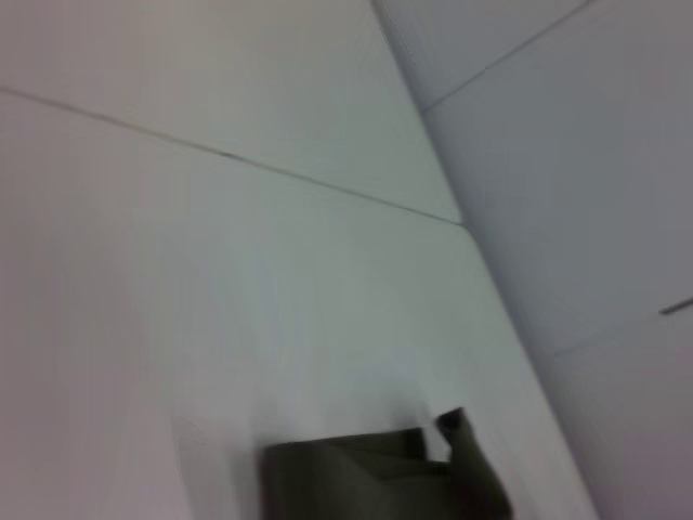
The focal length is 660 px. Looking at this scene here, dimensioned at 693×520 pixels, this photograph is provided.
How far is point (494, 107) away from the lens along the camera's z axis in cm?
88.7

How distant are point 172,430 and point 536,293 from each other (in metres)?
0.62

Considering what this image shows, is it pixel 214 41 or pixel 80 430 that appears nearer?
pixel 80 430

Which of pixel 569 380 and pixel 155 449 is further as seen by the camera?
pixel 569 380

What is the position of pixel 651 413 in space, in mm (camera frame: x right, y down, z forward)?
(364, 174, 778)

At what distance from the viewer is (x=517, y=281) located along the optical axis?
86.6cm

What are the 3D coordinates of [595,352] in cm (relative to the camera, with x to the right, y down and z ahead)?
(31.3, 10.8, 81.3)

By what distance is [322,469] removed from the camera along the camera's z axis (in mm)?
370

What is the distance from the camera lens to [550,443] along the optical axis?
761 millimetres

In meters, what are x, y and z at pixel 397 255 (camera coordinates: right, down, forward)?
(0.059, -0.009, 0.662)

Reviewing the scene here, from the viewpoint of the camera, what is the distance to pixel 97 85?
1.363ft

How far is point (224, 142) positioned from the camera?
19.72 inches

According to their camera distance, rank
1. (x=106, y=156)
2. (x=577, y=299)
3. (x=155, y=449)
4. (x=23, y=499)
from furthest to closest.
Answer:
1. (x=577, y=299)
2. (x=106, y=156)
3. (x=155, y=449)
4. (x=23, y=499)

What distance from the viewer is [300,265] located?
507 mm

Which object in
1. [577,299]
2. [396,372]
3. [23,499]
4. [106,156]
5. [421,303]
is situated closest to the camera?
[23,499]

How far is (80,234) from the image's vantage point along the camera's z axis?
0.35 meters

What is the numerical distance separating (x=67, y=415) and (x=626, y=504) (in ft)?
2.33

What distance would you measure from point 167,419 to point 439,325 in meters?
0.38

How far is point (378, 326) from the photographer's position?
0.56 meters

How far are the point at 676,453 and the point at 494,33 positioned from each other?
569 mm

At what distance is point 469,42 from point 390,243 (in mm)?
395

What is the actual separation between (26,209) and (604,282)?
2.224 feet
